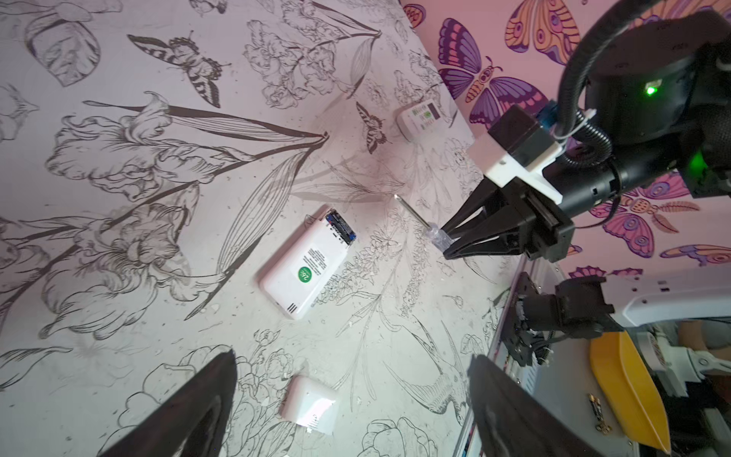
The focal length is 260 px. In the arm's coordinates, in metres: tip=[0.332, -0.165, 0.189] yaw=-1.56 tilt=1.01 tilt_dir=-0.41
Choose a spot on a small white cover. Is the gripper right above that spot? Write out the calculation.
Small white cover: at (311, 404)
Going straight down, the gripper lands at: (238, 358)
Gap right in the picture ≈ 0.070 m
Gap up in the picture ≈ -0.039 m
Picture right, in the arm's axes = (cos(yaw), sin(yaw)) = (cos(-1.56), sin(-1.56)) = (0.011, -1.000)
Picture up, in the arm's axes = (-sin(yaw), cos(yaw)) = (1.000, 0.011)
Move = gap right · picture right + gap up · picture up = 0.070 · (0.011, -1.000) + (-0.039) · (1.000, 0.011) = (-0.038, -0.070) m
Goal = tip + move = (0.332, -0.165) + (-0.038, -0.070) = (0.294, -0.235) m
Distance to move = √((-0.038)² + (-0.070)²) = 0.080 m
Lined up (within 0.02 m)? 0.080 ≥ 0.02, so no
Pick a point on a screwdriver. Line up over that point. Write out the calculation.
Screwdriver: at (437, 235)
Going straight down, the gripper lands at: (238, 358)
Gap right in the picture ≈ 0.153 m
Gap up in the picture ≈ 0.105 m
Picture right, in the arm's axes = (cos(yaw), sin(yaw)) = (cos(-1.56), sin(-1.56)) = (0.011, -1.000)
Picture up, in the arm's axes = (-sin(yaw), cos(yaw)) = (1.000, 0.011)
Move = gap right · picture right + gap up · picture up = 0.153 · (0.011, -1.000) + 0.105 · (1.000, 0.011) = (0.107, -0.152) m
Goal = tip + move = (0.332, -0.165) + (0.107, -0.152) = (0.439, -0.317) m
Distance to move = √(0.107² + (-0.152)²) = 0.186 m
Lined up before moving (within 0.02 m)? 0.186 ≥ 0.02, so no
